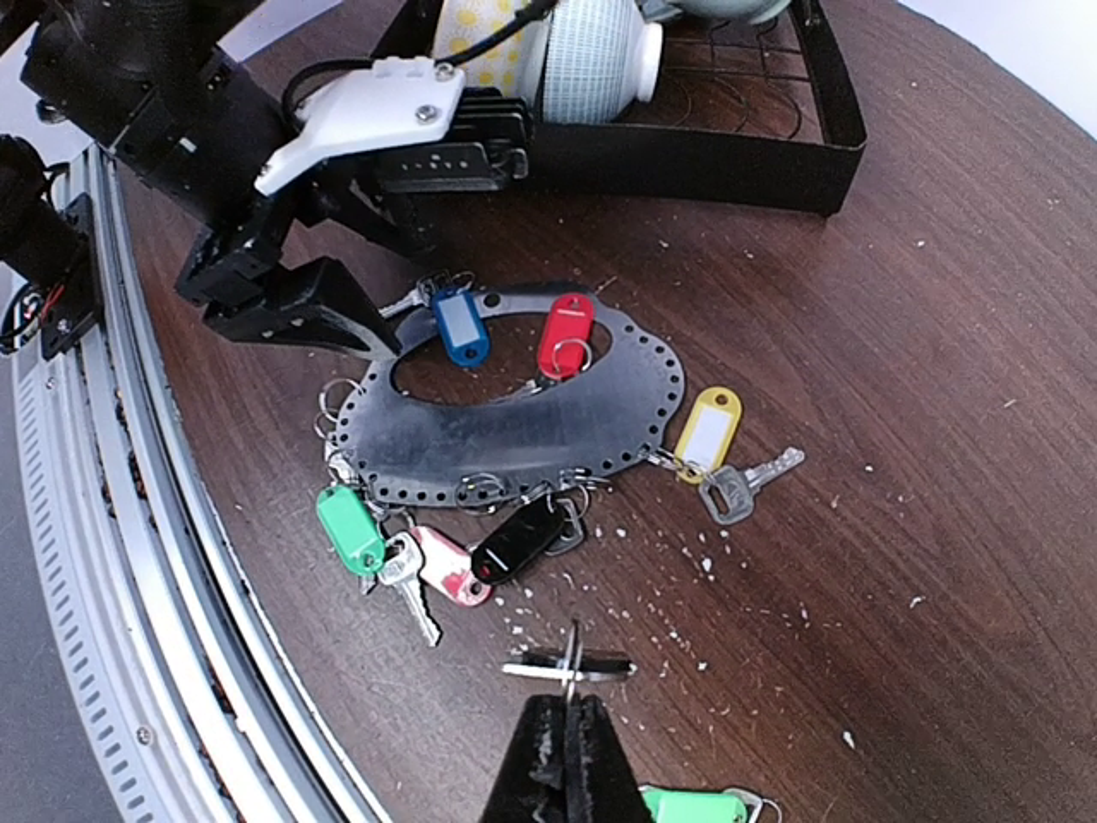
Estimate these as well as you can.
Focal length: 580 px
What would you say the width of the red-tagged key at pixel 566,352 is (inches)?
0.9 in
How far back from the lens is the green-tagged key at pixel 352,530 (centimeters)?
25.7 cm
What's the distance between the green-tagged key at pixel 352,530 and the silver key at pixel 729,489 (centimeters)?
17.4 cm
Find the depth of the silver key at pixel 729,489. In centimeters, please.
25.0 cm
